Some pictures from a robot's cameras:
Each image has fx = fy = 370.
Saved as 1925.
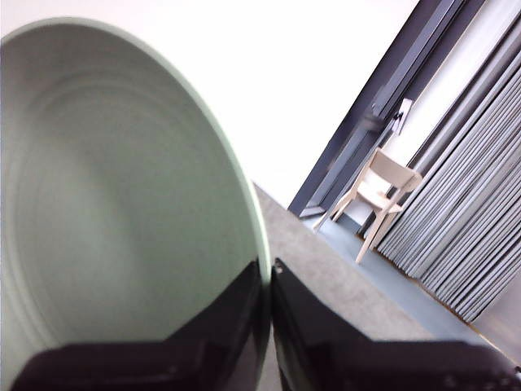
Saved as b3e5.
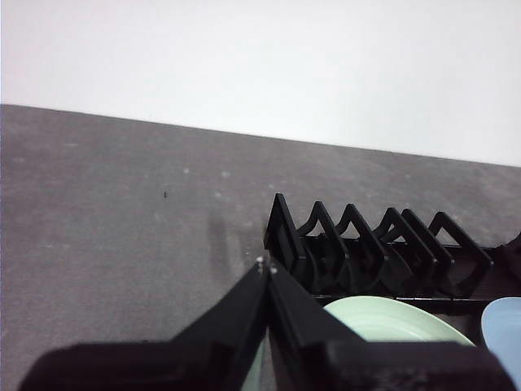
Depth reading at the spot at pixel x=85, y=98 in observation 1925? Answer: About 159 mm
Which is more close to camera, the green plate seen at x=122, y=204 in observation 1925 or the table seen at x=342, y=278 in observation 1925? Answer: The green plate
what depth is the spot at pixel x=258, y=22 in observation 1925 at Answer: About 809 mm
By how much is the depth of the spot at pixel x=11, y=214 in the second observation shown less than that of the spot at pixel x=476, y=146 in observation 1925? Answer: 2294 mm
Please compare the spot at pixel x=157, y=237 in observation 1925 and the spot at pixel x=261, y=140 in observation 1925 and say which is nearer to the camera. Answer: The spot at pixel x=157, y=237 in observation 1925
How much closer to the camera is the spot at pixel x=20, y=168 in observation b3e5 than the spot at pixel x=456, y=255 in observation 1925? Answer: 2462 mm
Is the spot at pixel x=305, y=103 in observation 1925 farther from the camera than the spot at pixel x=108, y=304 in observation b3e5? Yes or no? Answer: Yes
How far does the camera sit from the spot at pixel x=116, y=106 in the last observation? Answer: About 727 mm
